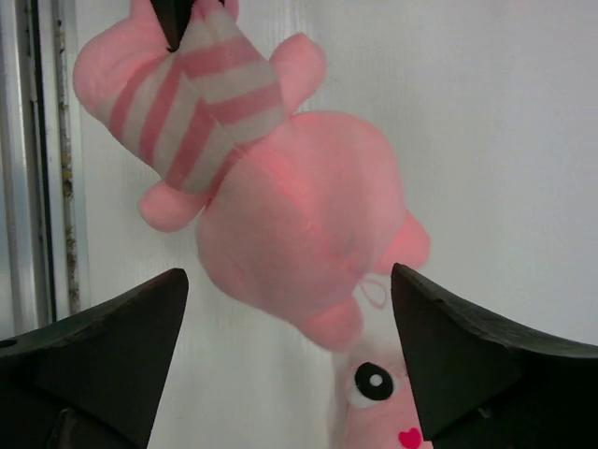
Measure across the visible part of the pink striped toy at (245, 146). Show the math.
Actual size ≈ 17.3 cm
Endpoints: (114, 26), (385, 273)
Size in the image = √((385 - 114)² + (273 - 26)²) = 367 px
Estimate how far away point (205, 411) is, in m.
0.317
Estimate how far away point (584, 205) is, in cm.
34.8
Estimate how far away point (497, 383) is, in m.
0.069
